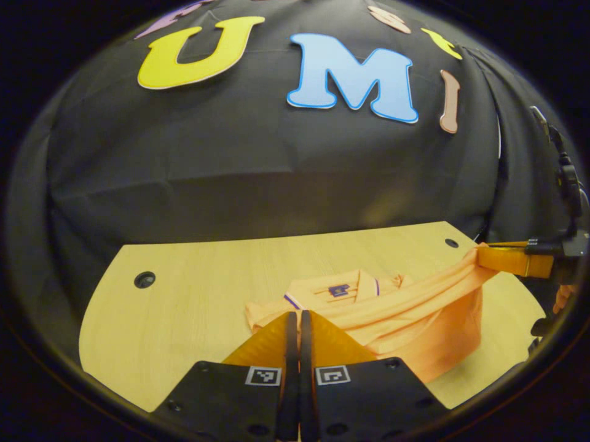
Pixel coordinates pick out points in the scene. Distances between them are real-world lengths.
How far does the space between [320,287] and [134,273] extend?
1.429 feet

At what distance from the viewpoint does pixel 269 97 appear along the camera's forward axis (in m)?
0.352

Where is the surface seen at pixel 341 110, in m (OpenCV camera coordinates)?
(0.108, -0.299, 0.388)

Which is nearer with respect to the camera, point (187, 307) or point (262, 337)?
point (262, 337)

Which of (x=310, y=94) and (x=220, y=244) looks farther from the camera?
(x=220, y=244)

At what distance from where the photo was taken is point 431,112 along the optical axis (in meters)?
0.387

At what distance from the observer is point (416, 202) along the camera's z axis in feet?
1.823

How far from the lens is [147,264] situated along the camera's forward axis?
0.376 meters

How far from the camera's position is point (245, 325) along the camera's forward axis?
0.894 ft

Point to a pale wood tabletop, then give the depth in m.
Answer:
[193, 289], 0.334 m

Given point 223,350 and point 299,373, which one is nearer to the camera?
point 299,373

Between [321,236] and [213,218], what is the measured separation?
0.291 meters

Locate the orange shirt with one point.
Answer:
(396, 313)

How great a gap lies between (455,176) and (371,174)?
1.272 ft

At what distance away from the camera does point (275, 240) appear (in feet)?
1.643

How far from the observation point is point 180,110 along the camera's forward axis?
326mm

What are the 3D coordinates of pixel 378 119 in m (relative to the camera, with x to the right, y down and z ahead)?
(0.211, -0.298, 0.409)

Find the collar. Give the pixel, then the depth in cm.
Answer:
(334, 289), 35.1 cm

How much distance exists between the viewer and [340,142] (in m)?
0.429

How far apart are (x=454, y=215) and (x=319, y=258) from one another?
0.646 metres
